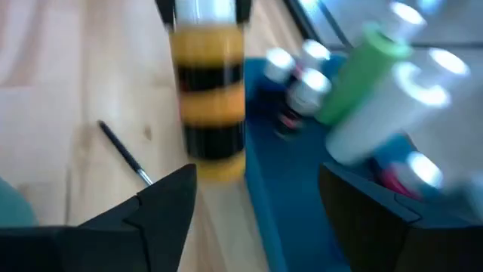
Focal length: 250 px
Query: In the tool frame, what's the up/down move from the current aim to the yellow-ochre bottle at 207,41 in cm?
Result: up 5.6 cm
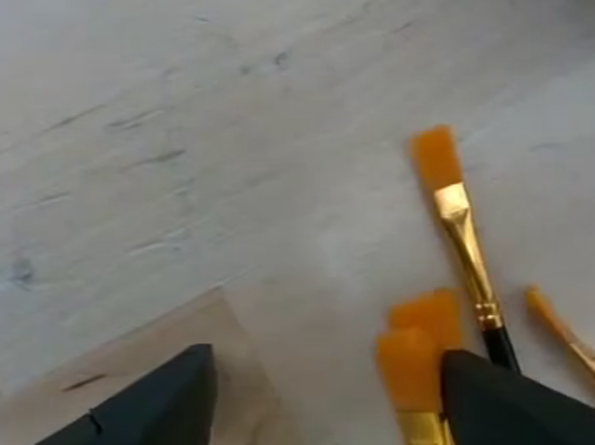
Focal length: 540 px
Query: In the tool frame, what's the up/down move from the current aim to the paintbrush at 437,165 in cm?
Result: up 4.0 cm
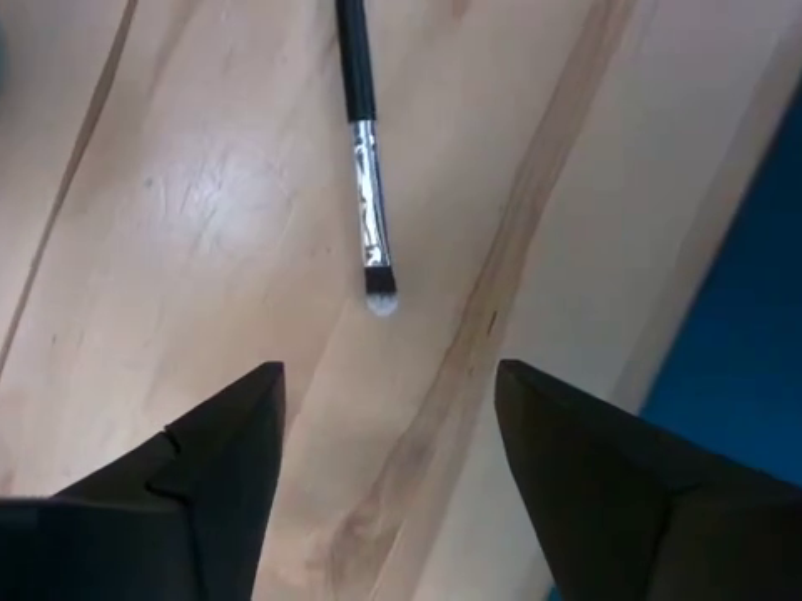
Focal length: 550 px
Query: In the tool frame, what's the up/down move from the current aim to the silver ferrule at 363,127 in cm?
Result: up 4.6 cm
